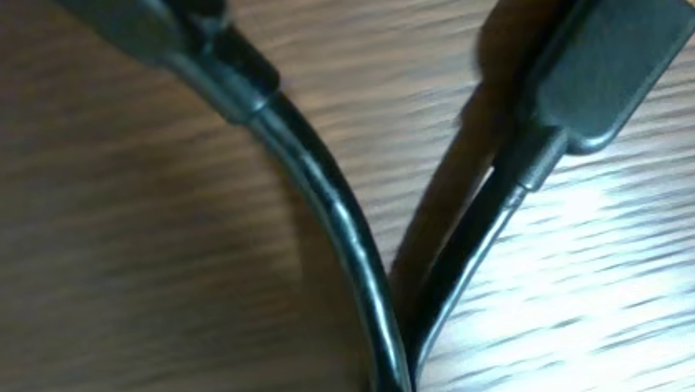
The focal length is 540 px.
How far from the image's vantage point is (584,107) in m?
0.07

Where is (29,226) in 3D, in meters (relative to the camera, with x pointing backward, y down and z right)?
(-0.072, 0.004, -0.040)

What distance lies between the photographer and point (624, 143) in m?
0.08

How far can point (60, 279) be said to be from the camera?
0.07 meters

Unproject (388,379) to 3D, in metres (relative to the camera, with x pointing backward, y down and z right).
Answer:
(-0.081, 0.028, 0.006)

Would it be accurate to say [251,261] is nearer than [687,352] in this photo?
Yes

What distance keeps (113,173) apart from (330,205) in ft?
0.09

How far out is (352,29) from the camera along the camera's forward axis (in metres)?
0.07

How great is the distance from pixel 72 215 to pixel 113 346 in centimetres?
2.2

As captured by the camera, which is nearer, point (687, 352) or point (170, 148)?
point (170, 148)

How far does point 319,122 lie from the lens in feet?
0.23

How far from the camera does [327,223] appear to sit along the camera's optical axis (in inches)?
2.82

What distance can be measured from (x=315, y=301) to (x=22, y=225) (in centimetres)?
4.0

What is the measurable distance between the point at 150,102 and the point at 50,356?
0.136 feet

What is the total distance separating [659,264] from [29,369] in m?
0.10

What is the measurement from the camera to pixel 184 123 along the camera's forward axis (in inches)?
2.70

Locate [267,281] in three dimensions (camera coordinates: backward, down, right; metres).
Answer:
(-0.080, 0.013, -0.011)

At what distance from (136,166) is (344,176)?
26mm

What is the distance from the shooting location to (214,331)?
82mm

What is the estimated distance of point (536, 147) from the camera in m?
0.07
